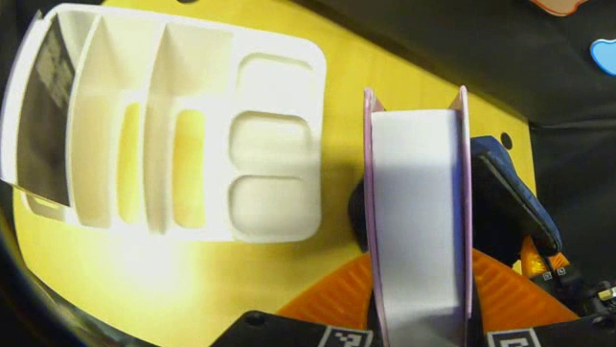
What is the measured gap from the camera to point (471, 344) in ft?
0.225

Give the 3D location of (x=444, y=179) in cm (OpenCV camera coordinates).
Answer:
(4.4, 0.3, 9.2)

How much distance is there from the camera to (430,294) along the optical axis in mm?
96

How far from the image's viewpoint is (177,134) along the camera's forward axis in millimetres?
411

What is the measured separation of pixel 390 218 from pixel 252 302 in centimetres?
40.2

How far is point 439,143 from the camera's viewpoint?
0.092 meters

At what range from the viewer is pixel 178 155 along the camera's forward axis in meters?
0.410

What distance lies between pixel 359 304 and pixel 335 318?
0.012 meters

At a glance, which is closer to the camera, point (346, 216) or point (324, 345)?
point (324, 345)

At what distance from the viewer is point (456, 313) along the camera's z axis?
0.092 metres

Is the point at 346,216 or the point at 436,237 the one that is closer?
the point at 436,237

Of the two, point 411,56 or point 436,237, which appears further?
point 411,56

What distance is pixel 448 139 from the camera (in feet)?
0.297

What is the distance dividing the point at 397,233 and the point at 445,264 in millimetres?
21

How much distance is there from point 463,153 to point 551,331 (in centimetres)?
7.0

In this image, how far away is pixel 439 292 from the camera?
0.095m

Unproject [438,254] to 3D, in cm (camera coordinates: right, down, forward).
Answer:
(4.1, 3.2, 9.4)

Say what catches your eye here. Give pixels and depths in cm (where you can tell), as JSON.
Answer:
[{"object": "book", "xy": [420, 239], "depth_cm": 9.6}, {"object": "white bookshelf", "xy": [167, 139]}, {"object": "blue schoolbag", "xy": [512, 191]}, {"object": "yellow table", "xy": [144, 279]}]
